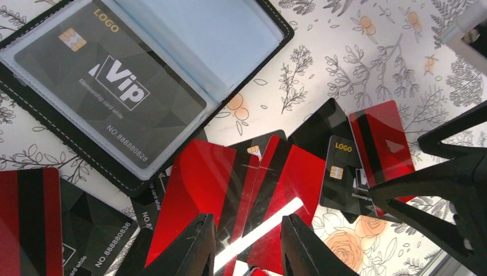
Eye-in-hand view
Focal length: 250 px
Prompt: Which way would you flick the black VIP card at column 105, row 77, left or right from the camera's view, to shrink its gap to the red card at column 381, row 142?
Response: Right.

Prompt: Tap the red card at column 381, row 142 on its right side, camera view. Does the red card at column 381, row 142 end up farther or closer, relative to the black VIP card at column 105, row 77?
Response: Closer.

